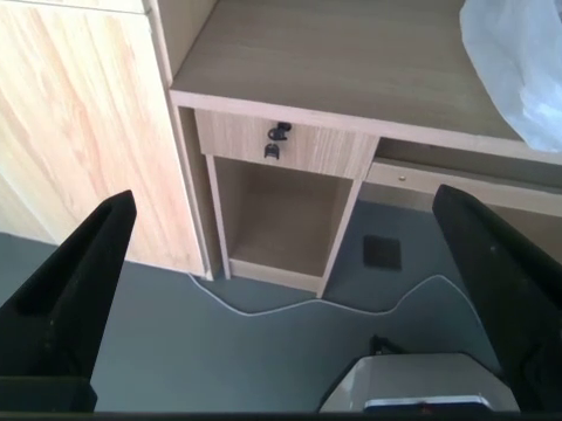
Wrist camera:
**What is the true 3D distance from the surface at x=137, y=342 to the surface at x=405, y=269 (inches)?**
32.2in

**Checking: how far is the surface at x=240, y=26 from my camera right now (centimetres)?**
67.7cm

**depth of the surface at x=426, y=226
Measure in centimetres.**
130.9cm

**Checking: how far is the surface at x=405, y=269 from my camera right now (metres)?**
1.211m

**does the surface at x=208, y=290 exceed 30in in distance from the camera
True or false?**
true

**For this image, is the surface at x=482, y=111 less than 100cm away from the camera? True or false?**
true

